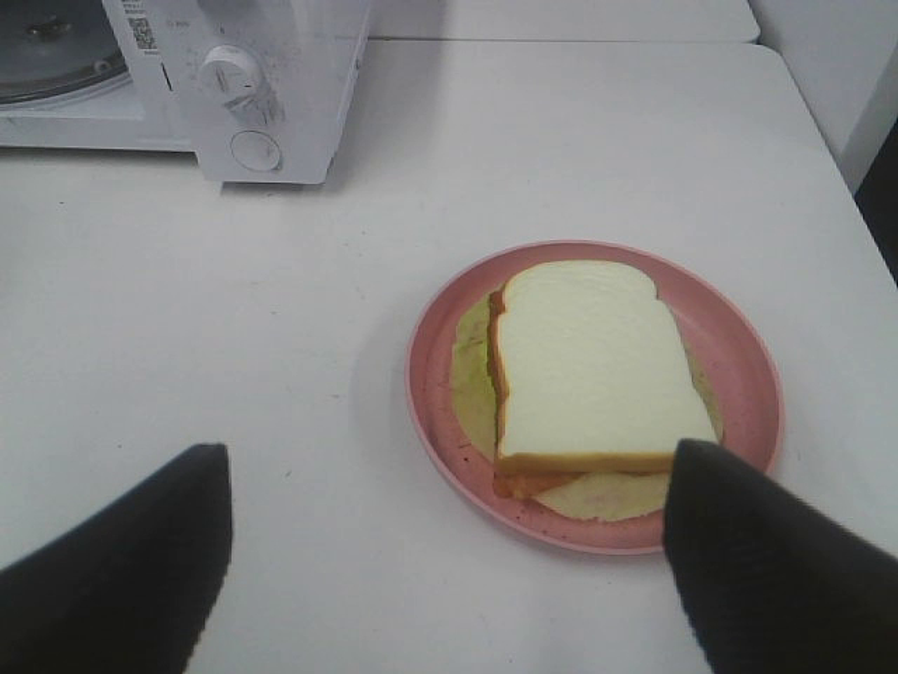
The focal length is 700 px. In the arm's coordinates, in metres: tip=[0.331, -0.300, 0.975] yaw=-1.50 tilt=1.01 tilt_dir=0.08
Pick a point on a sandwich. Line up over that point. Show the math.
Sandwich: pixel (597, 367)
Going straight down, the gripper lands: below the image
Error right in the image ≈ 0.081 m
Error up in the image ≈ 0.153 m
Image right, in the arm's axes = (cos(yaw), sin(yaw)) = (cos(-1.50), sin(-1.50)) = (0.071, -0.997)
Image up, in the arm's axes = (-sin(yaw), cos(yaw)) = (0.997, 0.071)
Move = error right · image right + error up · image up = 0.081 · (0.071, -0.997) + 0.153 · (0.997, 0.071) = (0.158, -0.070) m
Target = tip + move = (0.331, -0.300) + (0.158, -0.070) = (0.489, -0.370) m
Distance to move = √(0.158² + (-0.070)²) = 0.173 m
Lined up already (within 0.02 m)? 0.173 ≥ 0.02, so no
